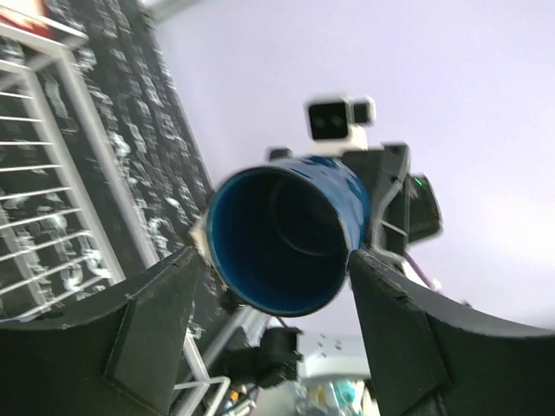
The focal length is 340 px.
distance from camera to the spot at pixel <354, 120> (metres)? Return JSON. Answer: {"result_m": 0.324}
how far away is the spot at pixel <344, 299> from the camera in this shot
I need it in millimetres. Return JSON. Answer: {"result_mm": 880}
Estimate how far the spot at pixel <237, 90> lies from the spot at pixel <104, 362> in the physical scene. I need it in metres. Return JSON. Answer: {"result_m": 0.825}
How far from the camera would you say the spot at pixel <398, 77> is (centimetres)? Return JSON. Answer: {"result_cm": 74.1}
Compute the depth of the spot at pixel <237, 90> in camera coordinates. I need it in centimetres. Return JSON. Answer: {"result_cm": 82.3}
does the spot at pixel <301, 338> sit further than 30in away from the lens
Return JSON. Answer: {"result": false}
